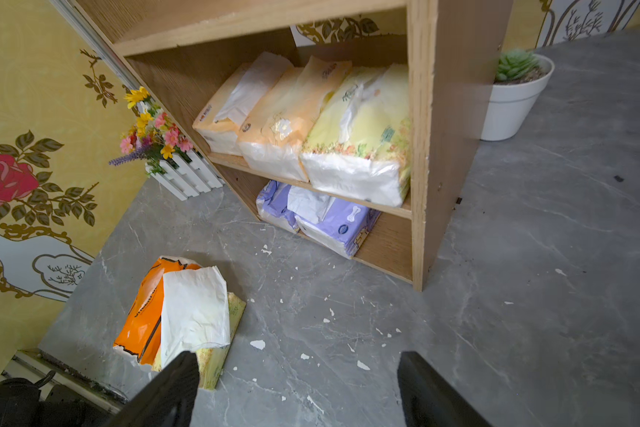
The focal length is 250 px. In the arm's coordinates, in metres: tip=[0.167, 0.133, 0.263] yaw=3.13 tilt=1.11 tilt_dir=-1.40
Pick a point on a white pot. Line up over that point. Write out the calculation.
White pot: at (513, 99)
Spot straight below the gripper: (373, 396)
Gap right in the picture ≈ 0.253 m
Gap up in the picture ≈ 0.319 m
Picture right, in the arm's axes = (cos(yaw), sin(yaw)) = (cos(3.13), sin(3.13)) = (-1.000, 0.012)
Picture up, in the arm's axes = (-sin(yaw), cos(yaw)) = (-0.012, -1.000)
Move = gap right × picture right + gap up × picture up = 0.253 × (-1.000, 0.012) + 0.319 × (-0.012, -1.000) = (-0.257, -0.316) m
Target = tip + move = (0.167, 0.133) + (-0.257, -0.316) = (-0.090, -0.183) m
Distance to move = √((-0.257)² + (-0.316)²) = 0.407 m
Lined up before moving (within 0.02 m)? 0.407 ≥ 0.02, so no
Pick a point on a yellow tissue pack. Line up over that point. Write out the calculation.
Yellow tissue pack: at (356, 151)
Spot straight below the gripper: (373, 396)
Gap right in the picture ≈ 0.036 m (measured in the arm's xy plane; from this camera angle, the point appears left of the landing spot)
Gap up in the picture ≈ 0.142 m
Picture right, in the arm's axes = (cos(yaw), sin(yaw)) = (cos(3.13), sin(3.13)) = (-1.000, 0.012)
Picture up, in the arm's axes = (-sin(yaw), cos(yaw)) = (-0.012, -1.000)
Move = gap right × picture right + gap up × picture up = 0.036 × (-1.000, 0.012) + 0.142 × (-0.012, -1.000) = (-0.038, -0.142) m
Target = tip + move = (0.167, 0.133) + (-0.038, -0.142) = (0.129, -0.009) m
Distance to move = √((-0.038)² + (-0.142)²) = 0.147 m
Lined up before moving (within 0.02 m)? 0.147 ≥ 0.02, so no
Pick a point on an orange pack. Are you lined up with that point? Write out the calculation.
Orange pack: at (137, 343)
Spot straight below the gripper: (373, 396)
Gap right in the picture ≈ -0.319 m
Gap up in the picture ≈ 0.061 m
Picture right, in the arm's axes = (cos(yaw), sin(yaw)) = (cos(3.13), sin(3.13)) = (-1.000, 0.012)
Picture up, in the arm's axes = (-sin(yaw), cos(yaw)) = (-0.012, -1.000)
Move = gap right × picture right + gap up × picture up = -0.319 × (-1.000, 0.012) + 0.061 × (-0.012, -1.000) = (0.318, -0.065) m
Target = tip + move = (0.167, 0.133) + (0.318, -0.065) = (0.485, 0.068) m
Distance to move = √(0.318² + (-0.065)²) = 0.325 m
Lined up (within 0.02 m)? 0.325 ≥ 0.02, so no
